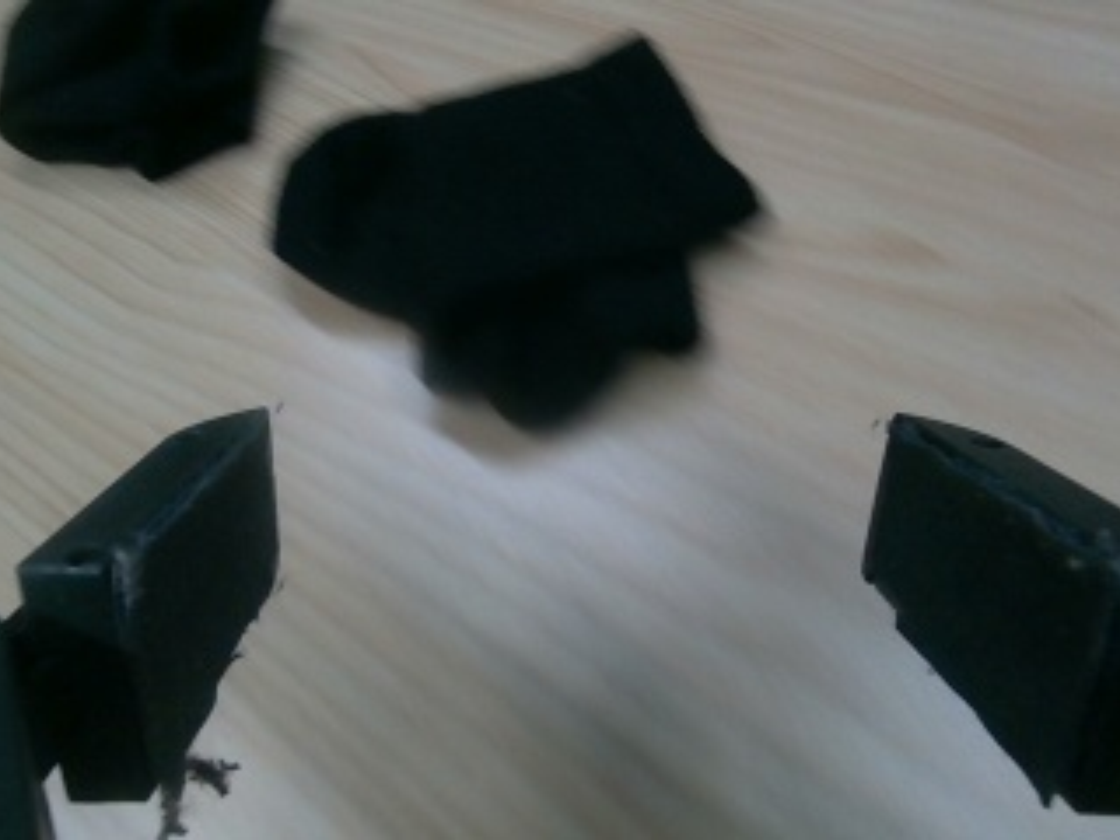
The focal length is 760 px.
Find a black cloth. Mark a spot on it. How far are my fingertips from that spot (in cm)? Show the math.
Where the fingertips would meet: pixel (556, 463), depth ≈ 11.2 cm
Black cloth: pixel (127, 71), depth ≈ 21.7 cm
Forward = object depth - fingertip depth = 21.7 - 11.2 = 10.5 cm
Right of the fingertips ≈ -11.4 cm
Down from the fingertips ≈ -10.6 cm
Straight-line distance = √(forward² + right² + down²) = √(10.5² + (-11.4)² + (-10.6)²) = 18.8 cm
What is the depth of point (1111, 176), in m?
0.19
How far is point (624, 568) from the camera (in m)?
0.15
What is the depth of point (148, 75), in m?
0.21
